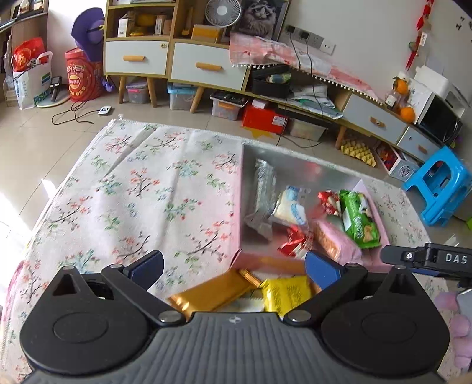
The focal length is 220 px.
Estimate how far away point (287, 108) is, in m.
1.032
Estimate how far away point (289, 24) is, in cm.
88.8
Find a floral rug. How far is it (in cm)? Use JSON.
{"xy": [132, 192], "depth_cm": 29.1}
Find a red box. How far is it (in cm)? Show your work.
Pixel: (263, 118)
Endpoints: (243, 114), (286, 125)
Span in pixels = √((286 - 243)² + (125 - 114)²) = 44 px
Real span ≈ 23.2 cm
Depth = focal length × real span / span in pixels = 220 × 23.2 / 44 = 116.0 cm
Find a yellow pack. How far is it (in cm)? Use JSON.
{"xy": [284, 290], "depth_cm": 22.3}
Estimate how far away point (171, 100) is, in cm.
106.1
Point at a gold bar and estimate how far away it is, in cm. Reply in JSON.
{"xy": [209, 290], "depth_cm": 20.9}
